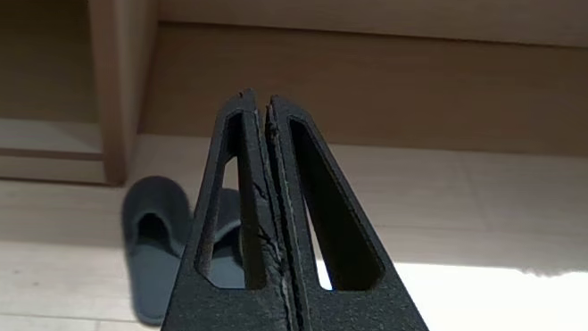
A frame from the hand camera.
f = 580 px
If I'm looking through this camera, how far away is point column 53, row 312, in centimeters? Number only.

78.5

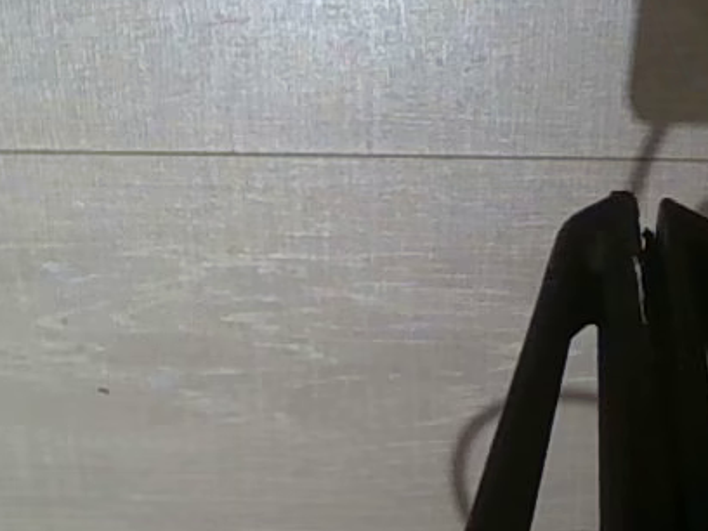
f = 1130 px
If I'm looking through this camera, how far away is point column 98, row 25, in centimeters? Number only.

45.2

